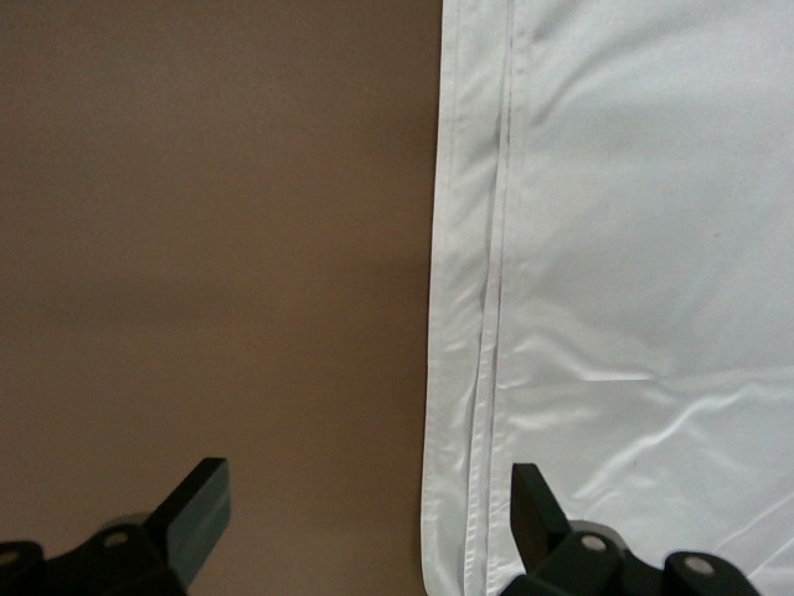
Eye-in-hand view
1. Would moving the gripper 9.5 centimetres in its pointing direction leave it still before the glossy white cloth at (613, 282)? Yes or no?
yes
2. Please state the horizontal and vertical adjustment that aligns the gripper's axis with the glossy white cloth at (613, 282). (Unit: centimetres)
The gripper should go 17.3 centimetres right and 6.0 centimetres up.
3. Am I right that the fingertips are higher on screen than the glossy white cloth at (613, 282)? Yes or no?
No.
